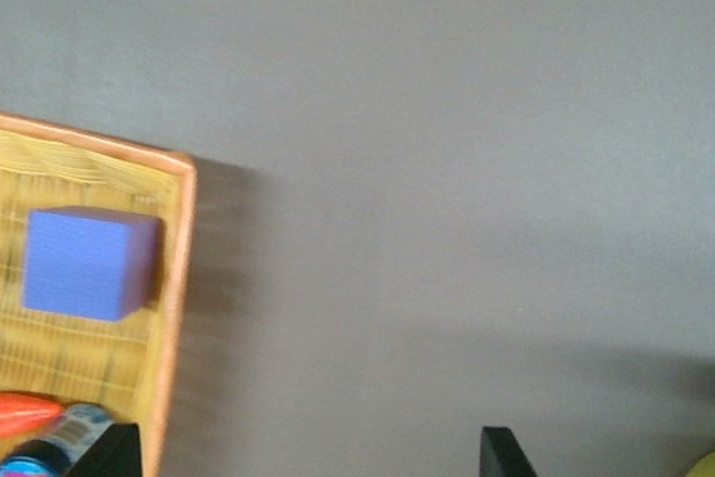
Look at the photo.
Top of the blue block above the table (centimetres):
6.8
